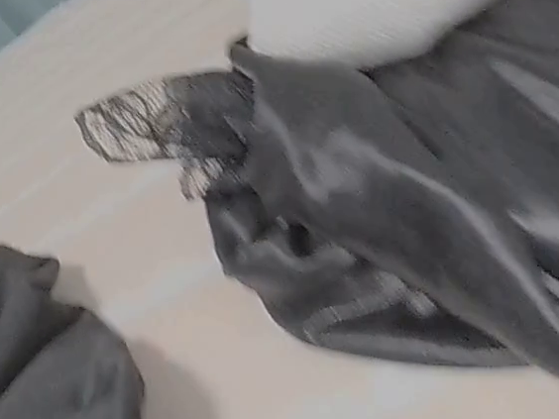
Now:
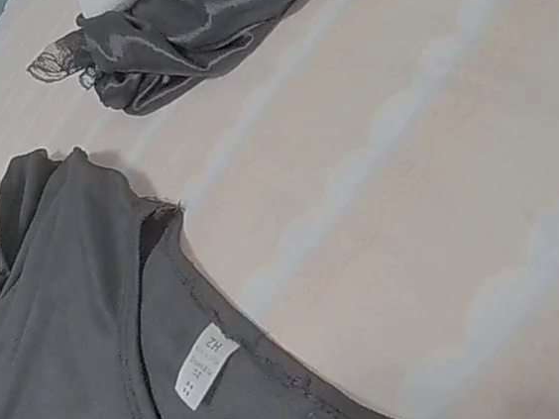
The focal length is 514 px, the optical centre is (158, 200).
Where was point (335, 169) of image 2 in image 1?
out of view
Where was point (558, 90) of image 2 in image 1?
out of view
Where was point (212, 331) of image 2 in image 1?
out of view
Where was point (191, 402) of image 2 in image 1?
out of view
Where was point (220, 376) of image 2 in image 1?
out of view
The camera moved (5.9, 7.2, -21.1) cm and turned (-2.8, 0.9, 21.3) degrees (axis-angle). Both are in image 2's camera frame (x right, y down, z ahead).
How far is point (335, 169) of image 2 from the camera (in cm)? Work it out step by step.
Same point in image 1: out of view, so can't triangulate
Depth ≈ 19.6 cm
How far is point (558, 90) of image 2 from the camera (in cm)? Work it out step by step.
Same point in image 1: out of view, so can't triangulate
Depth ≈ 13.4 cm
